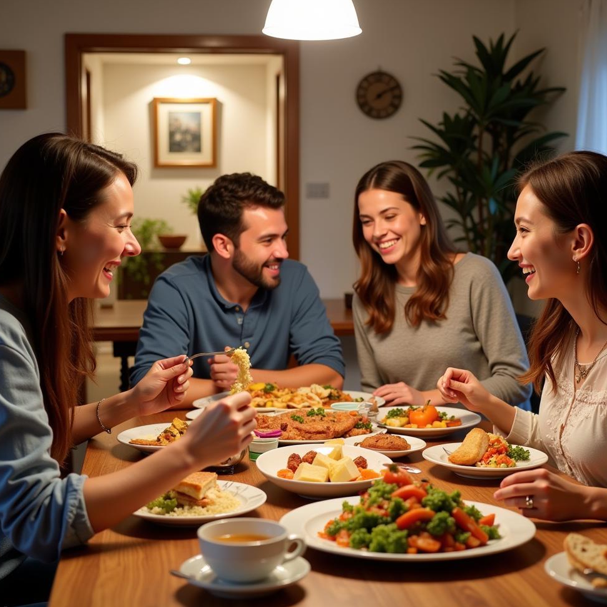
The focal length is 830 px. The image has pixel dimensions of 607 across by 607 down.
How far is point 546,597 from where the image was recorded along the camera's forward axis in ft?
3.81

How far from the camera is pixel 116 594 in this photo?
1182mm

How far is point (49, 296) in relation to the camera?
60.8 inches

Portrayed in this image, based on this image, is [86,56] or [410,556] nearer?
[410,556]

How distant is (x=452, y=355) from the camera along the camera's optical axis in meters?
2.92

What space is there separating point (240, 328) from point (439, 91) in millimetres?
3448

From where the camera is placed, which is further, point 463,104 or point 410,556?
point 463,104

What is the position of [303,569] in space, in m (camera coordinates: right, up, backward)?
(0.00, -0.38, -1.19)

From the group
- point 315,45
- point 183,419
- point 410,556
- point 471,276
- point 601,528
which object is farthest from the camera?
point 315,45

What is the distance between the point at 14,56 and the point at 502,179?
3.31 meters

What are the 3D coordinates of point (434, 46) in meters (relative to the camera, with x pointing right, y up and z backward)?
(0.93, 1.81, -5.86)

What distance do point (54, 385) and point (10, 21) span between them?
15.4 ft

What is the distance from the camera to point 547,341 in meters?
2.08

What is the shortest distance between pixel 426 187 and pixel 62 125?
341cm

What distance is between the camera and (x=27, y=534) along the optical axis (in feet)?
4.36

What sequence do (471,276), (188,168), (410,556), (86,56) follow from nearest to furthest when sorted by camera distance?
(410,556)
(471,276)
(86,56)
(188,168)

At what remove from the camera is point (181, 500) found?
148 centimetres

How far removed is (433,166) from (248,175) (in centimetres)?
246

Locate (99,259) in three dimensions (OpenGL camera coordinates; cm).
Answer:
(-42, 9, -172)

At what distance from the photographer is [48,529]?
1.33 m

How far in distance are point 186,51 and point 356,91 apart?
3.95ft

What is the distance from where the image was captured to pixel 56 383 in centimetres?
161

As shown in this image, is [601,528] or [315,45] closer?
[601,528]
